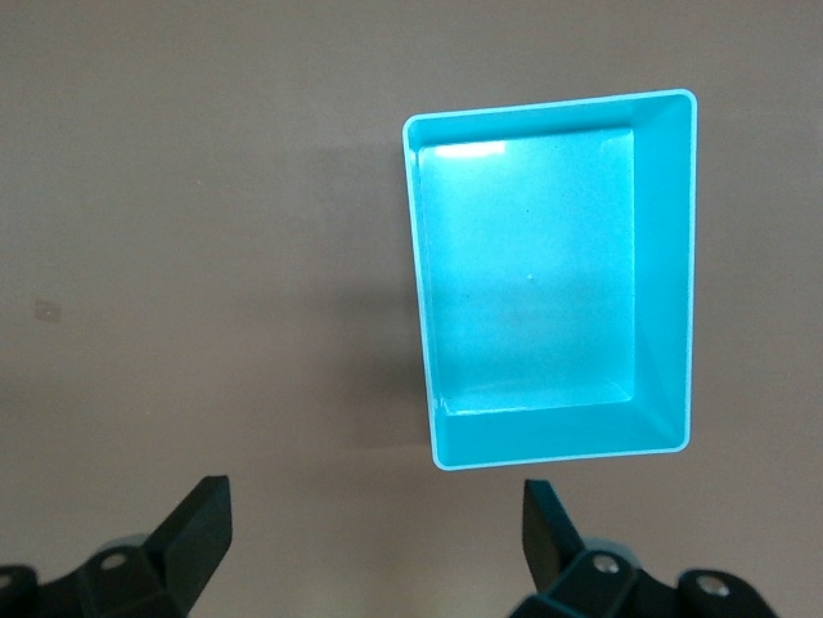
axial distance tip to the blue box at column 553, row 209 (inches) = 14.5
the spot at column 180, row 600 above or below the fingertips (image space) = below
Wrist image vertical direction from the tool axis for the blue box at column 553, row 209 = up
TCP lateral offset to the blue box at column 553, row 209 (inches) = right: 6.2
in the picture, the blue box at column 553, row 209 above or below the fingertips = above
